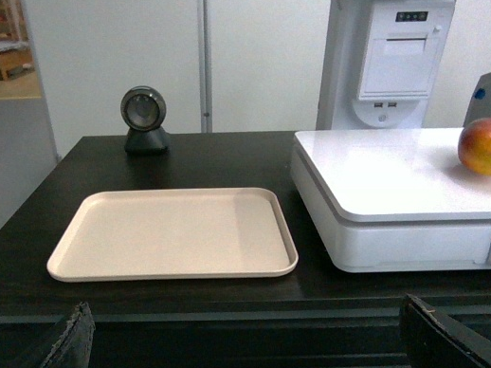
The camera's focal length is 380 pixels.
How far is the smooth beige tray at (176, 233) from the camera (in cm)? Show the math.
Real span ≈ 30.1 cm
Opposite edges: (62, 237), (288, 231)
Apparent span = √((288 - 62)² + (237 - 231)²) = 226 px
Depth = focal length · real span / apparent span = 380 · 30.1 / 226 = 50.6 cm
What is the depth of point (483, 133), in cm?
43.4
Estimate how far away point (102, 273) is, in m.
0.453
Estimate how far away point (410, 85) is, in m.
0.624
